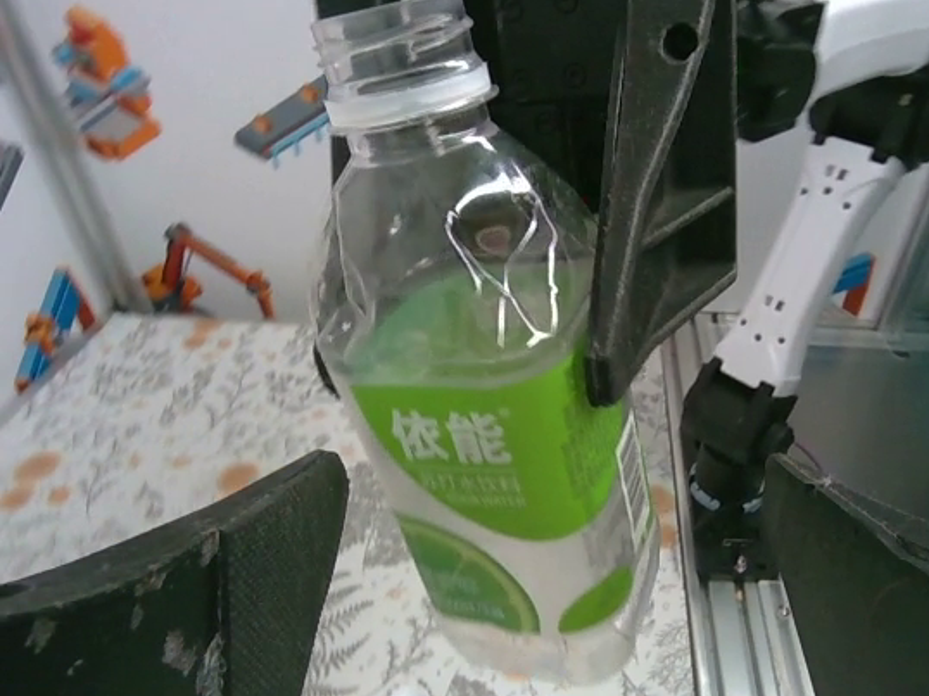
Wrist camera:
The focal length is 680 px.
(1) Looking at the image, how far left or right of the fingertips is the bottle near x=451, y=297, in centimetres? Leave out the unit. Positive means left.
Solution: 2
(2) the depth at the bottle near x=451, y=297, in centimetres? Leave out the unit.
Solution: 13
